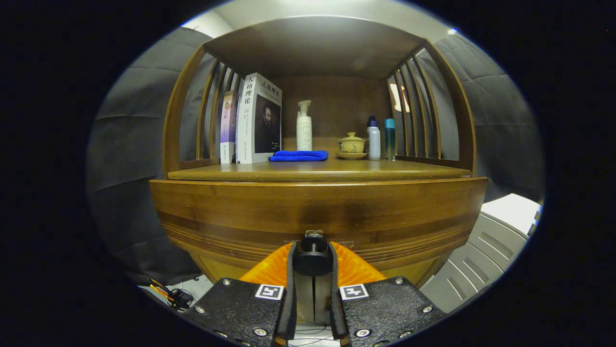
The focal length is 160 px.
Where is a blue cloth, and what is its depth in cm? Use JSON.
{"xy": [283, 155], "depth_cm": 38.9}
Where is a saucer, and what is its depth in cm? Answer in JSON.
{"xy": [349, 155], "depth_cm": 40.9}
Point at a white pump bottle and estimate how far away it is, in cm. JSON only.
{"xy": [304, 121], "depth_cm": 40.9}
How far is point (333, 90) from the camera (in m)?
0.482
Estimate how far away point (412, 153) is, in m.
0.379
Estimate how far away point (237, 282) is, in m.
0.065
